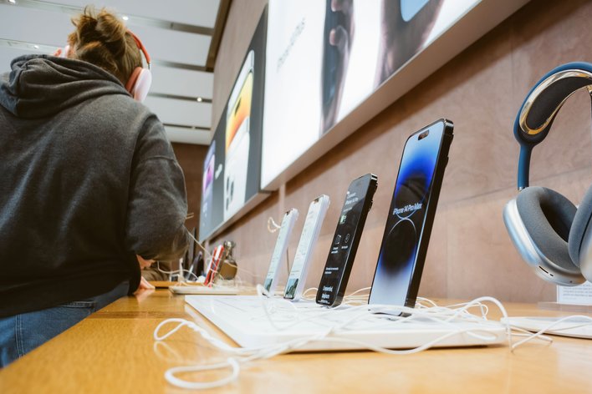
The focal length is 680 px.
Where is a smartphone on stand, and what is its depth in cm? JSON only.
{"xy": [411, 216], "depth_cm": 61.0}
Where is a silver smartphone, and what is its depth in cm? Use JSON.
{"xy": [306, 247], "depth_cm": 85.0}
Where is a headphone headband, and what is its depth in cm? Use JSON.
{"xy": [566, 87], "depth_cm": 63.5}
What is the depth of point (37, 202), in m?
0.913
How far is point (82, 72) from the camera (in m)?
1.007
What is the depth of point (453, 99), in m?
1.023
